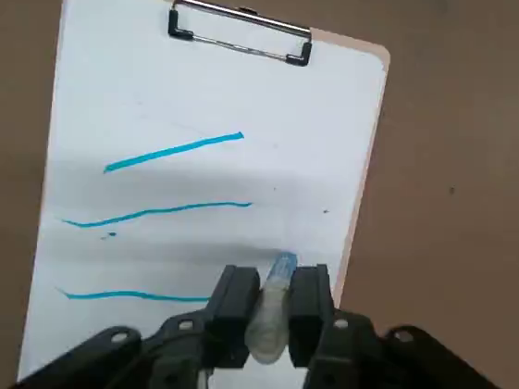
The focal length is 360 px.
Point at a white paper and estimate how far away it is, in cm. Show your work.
Pixel: (139, 92)
Opposite edges: (45, 175), (353, 212)
Apparent size = sqrt((353 - 45)**2 + (212 - 175)**2) = 310 px
Physical size ~ 21.6 cm
Distance = focal length * physical size / apparent size = 360 * 21.6 / 310 = 25.1 cm
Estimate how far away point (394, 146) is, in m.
0.29
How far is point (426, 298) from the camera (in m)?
0.32
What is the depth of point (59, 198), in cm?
23.2
